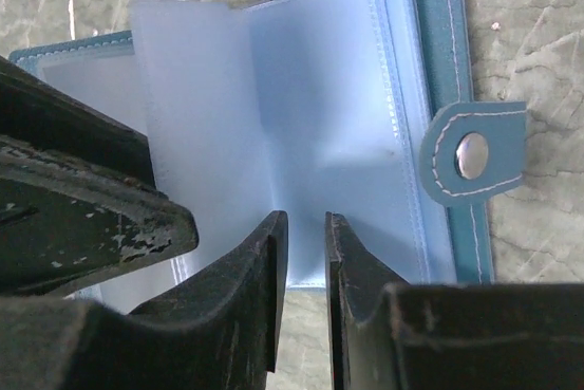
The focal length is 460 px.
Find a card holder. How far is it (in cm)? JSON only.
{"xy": [301, 84], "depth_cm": 14.4}
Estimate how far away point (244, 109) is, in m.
0.147
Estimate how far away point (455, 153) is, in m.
0.093
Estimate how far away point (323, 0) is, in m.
0.133
